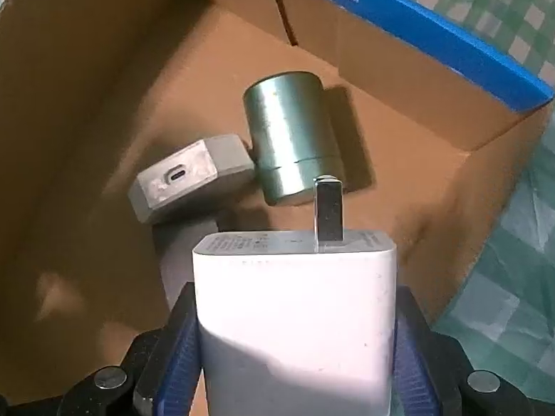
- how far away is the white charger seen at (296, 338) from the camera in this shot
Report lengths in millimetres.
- Approx. 104mm.
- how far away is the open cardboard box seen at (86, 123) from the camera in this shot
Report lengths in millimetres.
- Approx. 268mm.
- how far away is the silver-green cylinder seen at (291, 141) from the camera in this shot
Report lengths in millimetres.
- Approx. 212mm.
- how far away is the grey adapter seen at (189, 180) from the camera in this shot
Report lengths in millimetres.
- Approx. 204mm.
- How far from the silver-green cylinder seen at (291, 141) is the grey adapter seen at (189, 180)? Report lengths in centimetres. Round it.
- Approx. 5cm.
